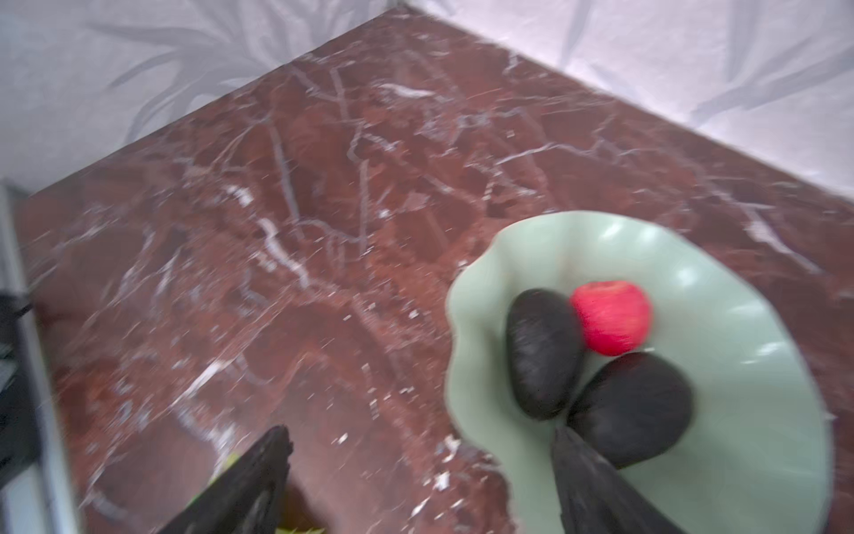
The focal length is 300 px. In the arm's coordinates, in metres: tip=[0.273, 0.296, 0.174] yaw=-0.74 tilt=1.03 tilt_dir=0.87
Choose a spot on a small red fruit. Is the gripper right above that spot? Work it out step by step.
Small red fruit: pixel (612, 316)
Going straight down, the gripper lands at: (429, 458)
Gap right in the image ≈ 0.140 m
Gap up in the image ≈ 0.080 m
Image right, in the arm's axes = (cos(yaw), sin(yaw)) = (cos(-0.74), sin(-0.74)) = (0.738, -0.674)
Image up, in the arm's axes = (-sin(yaw), cos(yaw)) = (0.674, 0.738)
Move = gap right × image right + gap up × image up = 0.140 × (0.738, -0.674) + 0.080 × (0.674, 0.738) = (0.157, -0.035) m
New position = tip + move = (0.273, 0.296) + (0.157, -0.035) = (0.430, 0.261) m
Length of the move = √(0.157² + (-0.035)²) = 0.161 m
Lined up (within 0.02 m)? 0.161 ≥ 0.02, so no
